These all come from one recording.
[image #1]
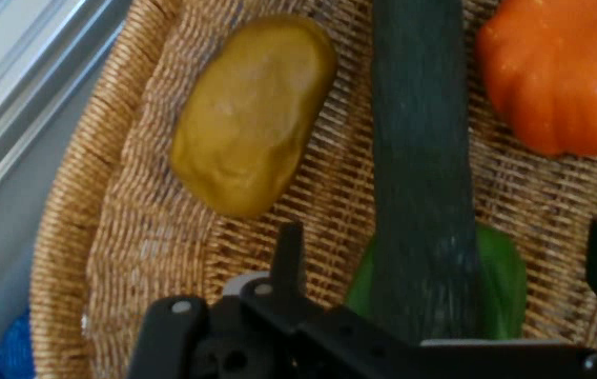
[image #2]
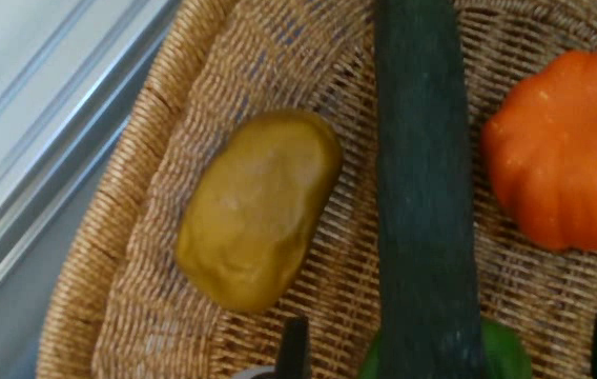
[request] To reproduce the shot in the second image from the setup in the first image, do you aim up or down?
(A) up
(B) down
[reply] (A)
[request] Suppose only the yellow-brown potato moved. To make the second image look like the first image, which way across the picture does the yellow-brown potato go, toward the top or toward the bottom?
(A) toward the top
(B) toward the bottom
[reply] (A)
